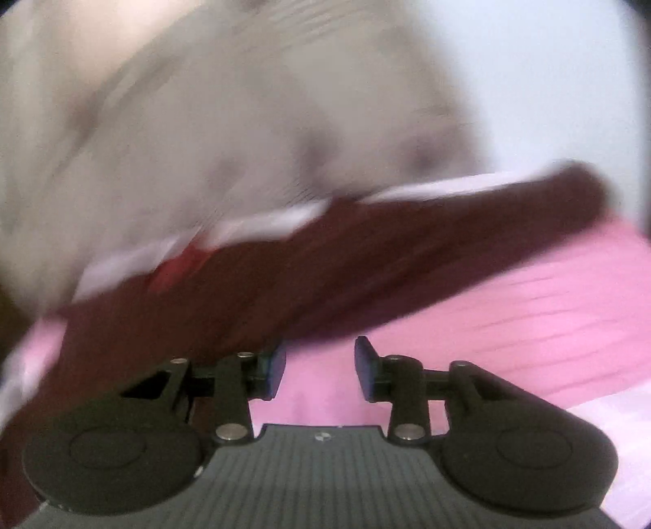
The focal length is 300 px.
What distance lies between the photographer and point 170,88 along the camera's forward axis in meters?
0.42

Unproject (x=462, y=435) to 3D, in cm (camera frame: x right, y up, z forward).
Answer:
(2.9, -3.4, 5.2)

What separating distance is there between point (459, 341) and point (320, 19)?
41.6 centimetres

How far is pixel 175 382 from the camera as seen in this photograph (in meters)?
0.07

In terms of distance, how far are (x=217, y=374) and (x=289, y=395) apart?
118mm

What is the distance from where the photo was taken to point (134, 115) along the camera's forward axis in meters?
0.45

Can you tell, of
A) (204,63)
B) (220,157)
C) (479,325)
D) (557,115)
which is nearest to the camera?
(479,325)

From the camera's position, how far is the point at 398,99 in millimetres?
364

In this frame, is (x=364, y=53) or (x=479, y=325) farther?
(x=364, y=53)

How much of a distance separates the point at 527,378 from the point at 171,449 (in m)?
0.17

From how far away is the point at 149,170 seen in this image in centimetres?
52.5

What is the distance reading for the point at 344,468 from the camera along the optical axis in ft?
0.15

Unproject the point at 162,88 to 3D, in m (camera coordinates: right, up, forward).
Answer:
(-0.287, 0.331, 0.417)

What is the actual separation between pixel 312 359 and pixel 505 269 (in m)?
0.16

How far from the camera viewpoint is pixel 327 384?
18.7 cm

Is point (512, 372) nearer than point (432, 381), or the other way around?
point (432, 381)

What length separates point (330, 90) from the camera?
1.186 ft
